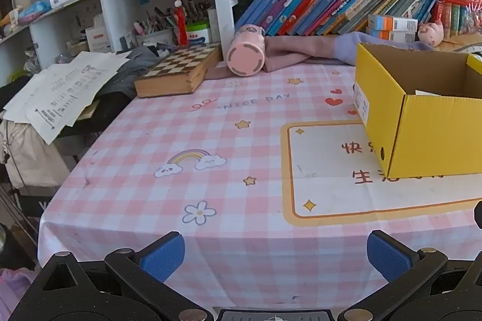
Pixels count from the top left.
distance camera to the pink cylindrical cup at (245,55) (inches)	23.3
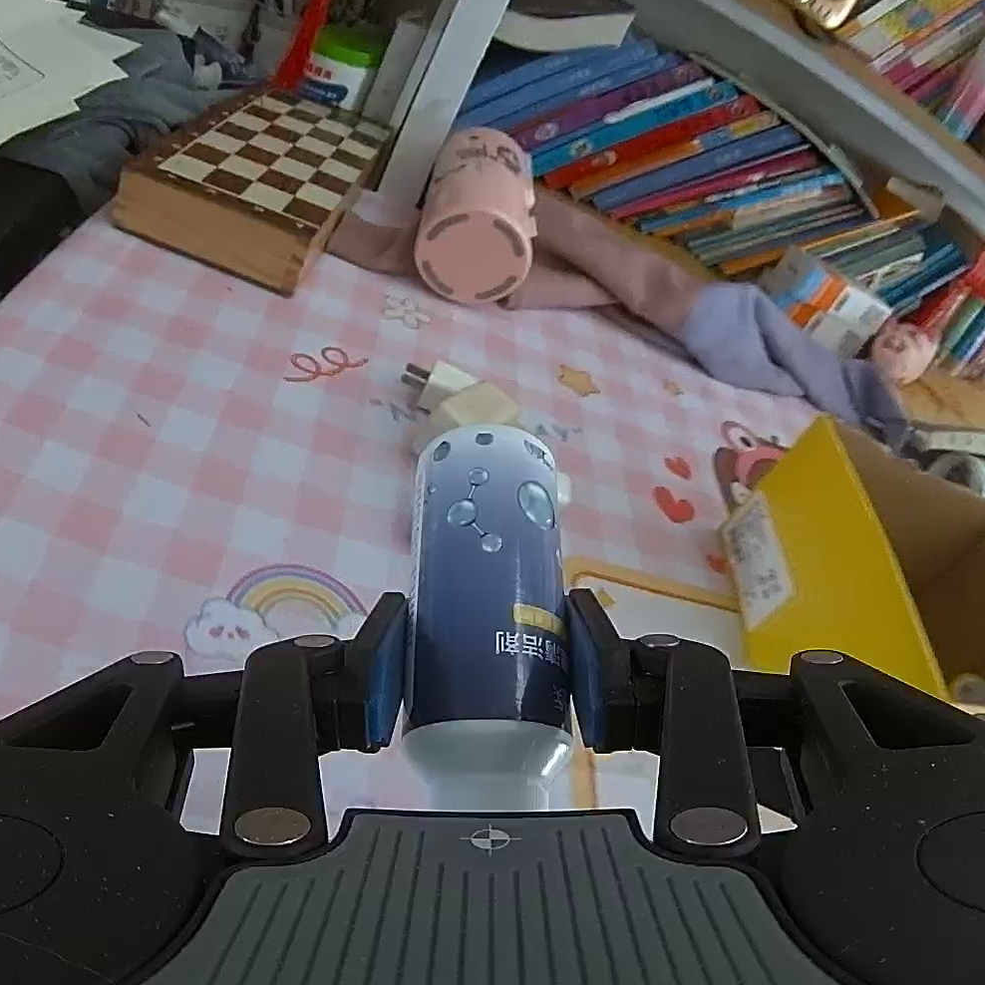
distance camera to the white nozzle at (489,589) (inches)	5.1
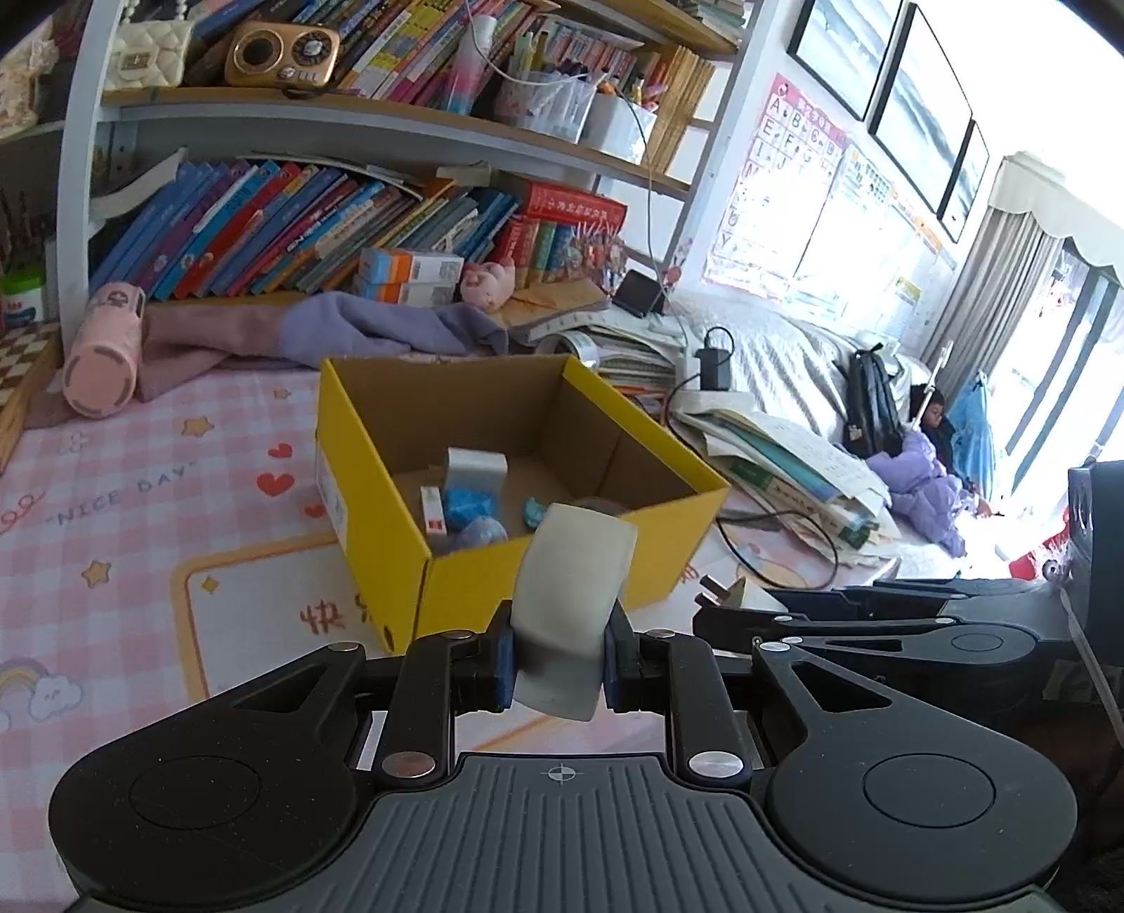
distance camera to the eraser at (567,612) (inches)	4.5
